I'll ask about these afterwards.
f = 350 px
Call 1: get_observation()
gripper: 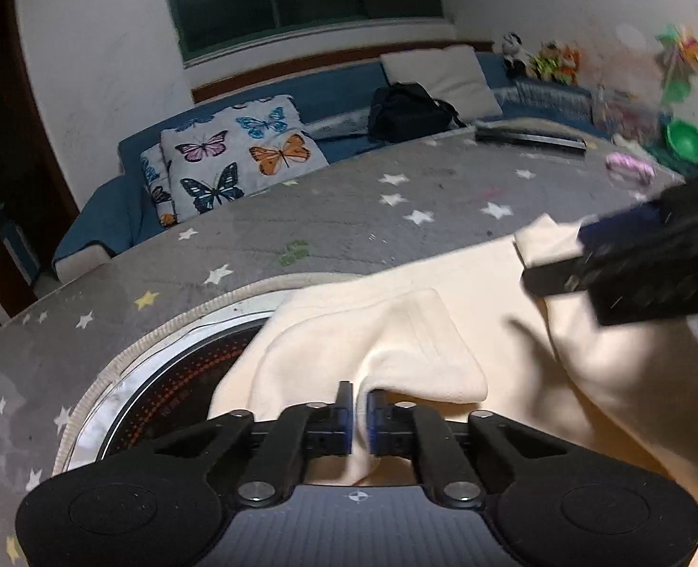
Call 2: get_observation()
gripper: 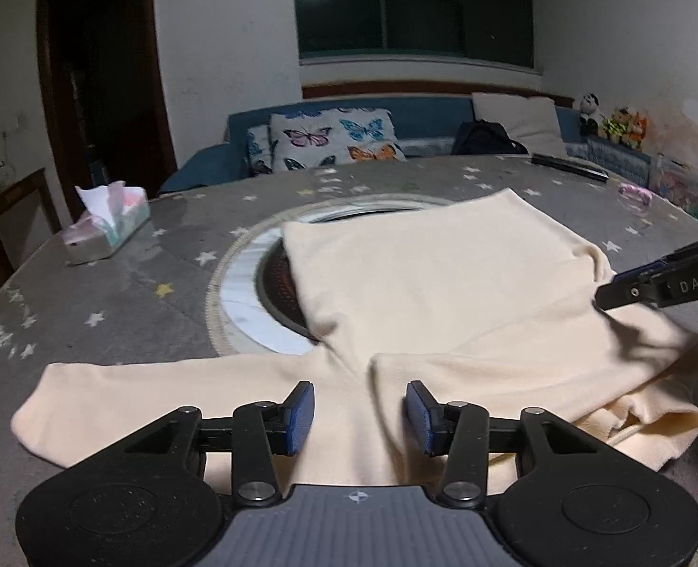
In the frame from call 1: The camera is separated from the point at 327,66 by 183.0 centimetres.
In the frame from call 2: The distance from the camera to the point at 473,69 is 224.5 centimetres.
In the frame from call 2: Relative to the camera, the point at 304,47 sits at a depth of 215.3 centimetres.
